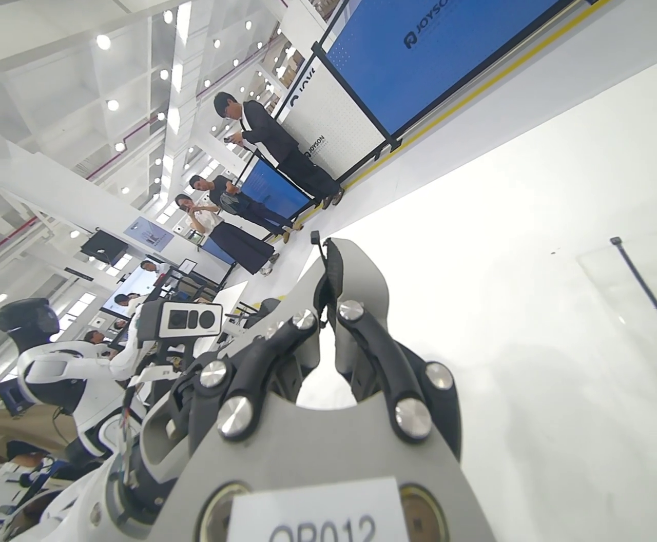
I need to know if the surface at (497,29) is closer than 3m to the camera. yep
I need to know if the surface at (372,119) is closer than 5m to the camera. yep
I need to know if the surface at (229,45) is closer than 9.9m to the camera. yep
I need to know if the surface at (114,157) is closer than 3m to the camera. nope
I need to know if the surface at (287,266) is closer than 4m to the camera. yep
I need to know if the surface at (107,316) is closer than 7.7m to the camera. yep
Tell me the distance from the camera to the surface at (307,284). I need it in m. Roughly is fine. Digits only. 0.1
